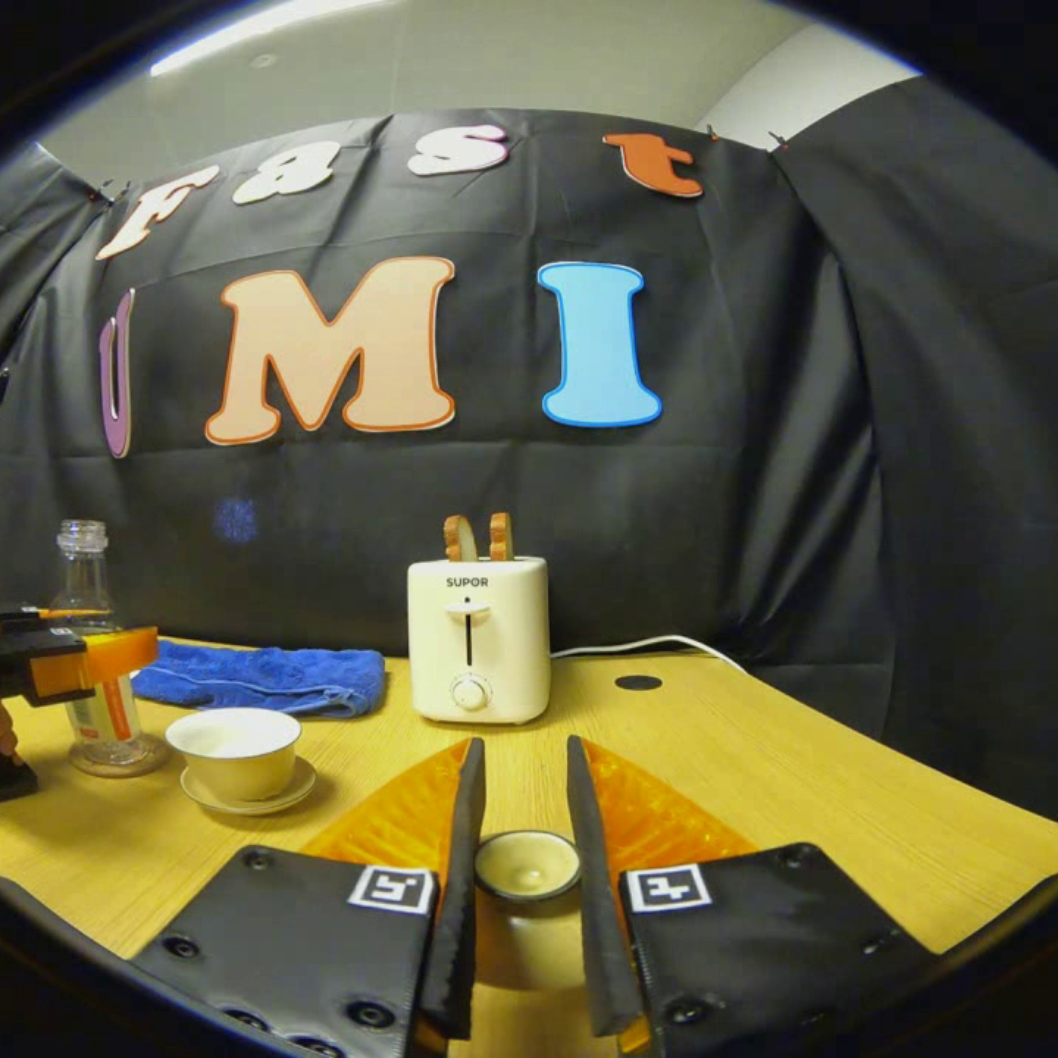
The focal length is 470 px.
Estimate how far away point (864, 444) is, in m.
0.558
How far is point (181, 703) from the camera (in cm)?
35.6
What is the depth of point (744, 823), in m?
0.208
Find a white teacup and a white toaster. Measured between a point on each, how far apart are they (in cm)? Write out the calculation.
White teacup: pixel (232, 744), depth ≈ 22.3 cm
White toaster: pixel (475, 600), depth ≈ 38.9 cm
Difference in the image plane ≈ 16.3 cm
Depth difference = 38.9 − 22.3 = 16.6 cm
Straight-line distance = √(difference in the image plane² + depth difference²) = √(16.3² + 16.6²) = 23.3 cm
